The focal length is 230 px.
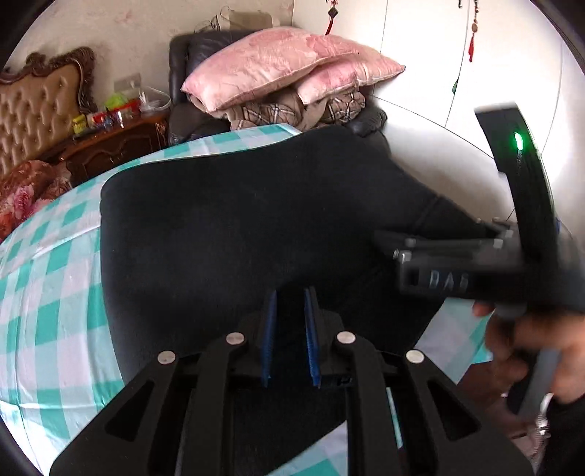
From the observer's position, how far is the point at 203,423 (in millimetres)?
38

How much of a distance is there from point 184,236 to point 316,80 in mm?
774

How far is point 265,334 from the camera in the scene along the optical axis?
8.2cm

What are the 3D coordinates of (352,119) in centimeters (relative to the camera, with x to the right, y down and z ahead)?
(24.4, -49.9, 82.1)

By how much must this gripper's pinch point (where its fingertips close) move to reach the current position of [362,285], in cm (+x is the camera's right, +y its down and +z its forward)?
(4.7, -0.5, 1.4)

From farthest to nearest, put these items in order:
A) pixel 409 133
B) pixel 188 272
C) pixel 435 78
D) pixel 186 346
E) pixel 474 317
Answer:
pixel 409 133
pixel 435 78
pixel 474 317
pixel 188 272
pixel 186 346

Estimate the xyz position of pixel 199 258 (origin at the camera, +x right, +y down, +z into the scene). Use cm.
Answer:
(-6.2, 1.2, 14.0)

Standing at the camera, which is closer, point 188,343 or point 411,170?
point 188,343

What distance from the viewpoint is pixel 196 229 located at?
15.5 cm

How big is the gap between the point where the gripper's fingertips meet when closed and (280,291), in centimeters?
0.9

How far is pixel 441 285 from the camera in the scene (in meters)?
0.106

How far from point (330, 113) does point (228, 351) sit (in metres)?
0.873

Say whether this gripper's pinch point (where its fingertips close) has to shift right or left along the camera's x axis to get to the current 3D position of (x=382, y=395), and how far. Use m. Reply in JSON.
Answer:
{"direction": "right", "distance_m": 0.025}

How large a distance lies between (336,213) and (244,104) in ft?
2.046

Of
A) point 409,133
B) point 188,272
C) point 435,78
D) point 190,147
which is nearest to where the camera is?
point 188,272

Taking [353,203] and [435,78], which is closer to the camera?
[353,203]

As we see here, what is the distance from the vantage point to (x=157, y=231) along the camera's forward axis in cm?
15.1

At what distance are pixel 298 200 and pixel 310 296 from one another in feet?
0.301

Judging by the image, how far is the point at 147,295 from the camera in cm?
12.1

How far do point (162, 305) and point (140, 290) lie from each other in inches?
0.89

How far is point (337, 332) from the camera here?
85mm

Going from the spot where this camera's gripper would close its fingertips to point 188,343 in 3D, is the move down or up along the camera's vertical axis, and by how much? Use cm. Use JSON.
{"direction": "down", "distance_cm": 2.2}

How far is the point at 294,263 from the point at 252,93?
64.2 centimetres

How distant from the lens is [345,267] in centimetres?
15.1

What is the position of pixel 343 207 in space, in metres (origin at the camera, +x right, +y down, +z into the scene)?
(0.040, -0.026, 0.178)

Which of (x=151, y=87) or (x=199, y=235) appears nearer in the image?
(x=199, y=235)

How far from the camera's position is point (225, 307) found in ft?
0.402
